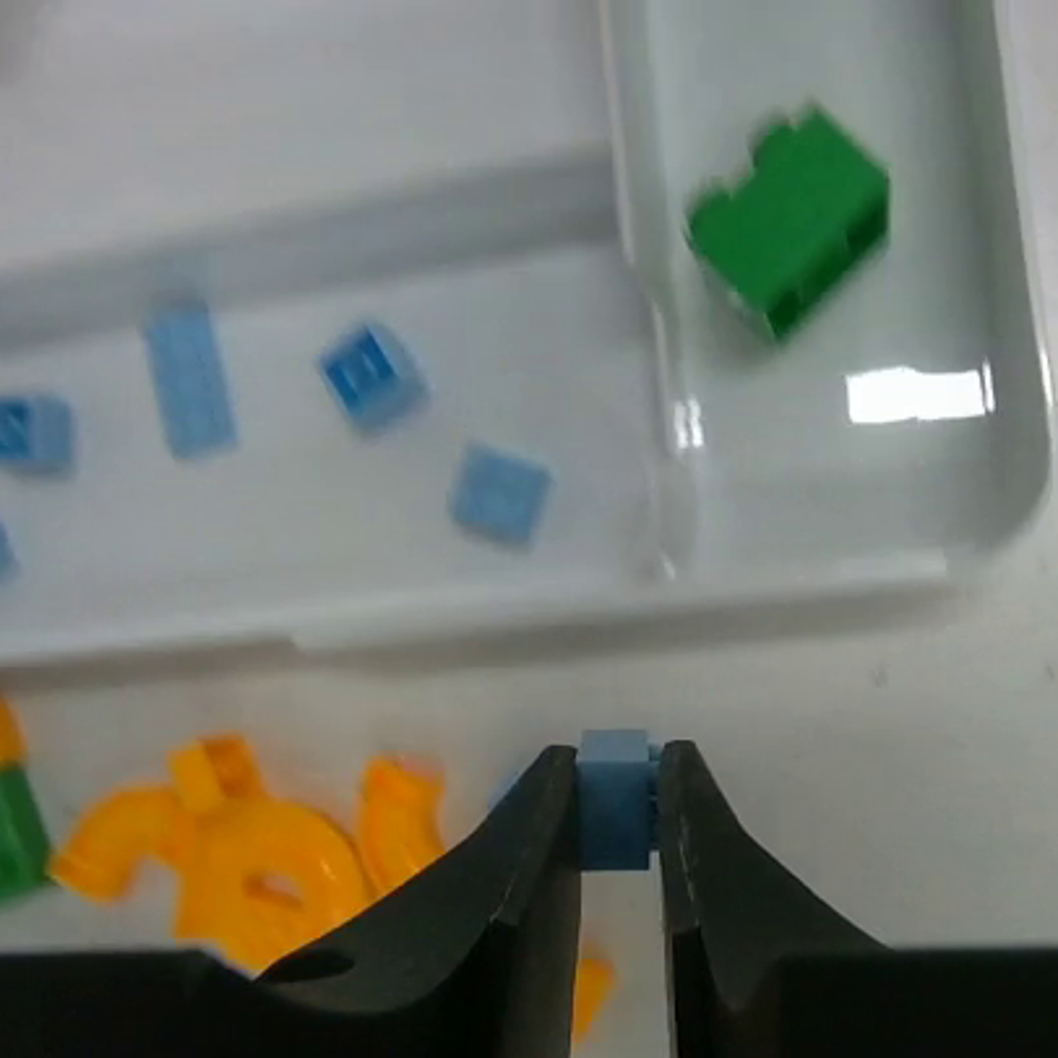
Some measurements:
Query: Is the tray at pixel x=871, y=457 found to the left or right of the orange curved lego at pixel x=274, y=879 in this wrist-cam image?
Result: right
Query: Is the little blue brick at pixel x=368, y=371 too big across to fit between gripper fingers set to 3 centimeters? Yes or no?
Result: no
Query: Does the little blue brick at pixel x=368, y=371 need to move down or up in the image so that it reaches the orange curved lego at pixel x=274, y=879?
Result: down
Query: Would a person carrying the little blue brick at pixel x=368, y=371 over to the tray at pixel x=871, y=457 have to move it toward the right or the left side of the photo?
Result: right
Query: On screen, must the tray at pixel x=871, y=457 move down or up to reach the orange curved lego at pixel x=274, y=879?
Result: down
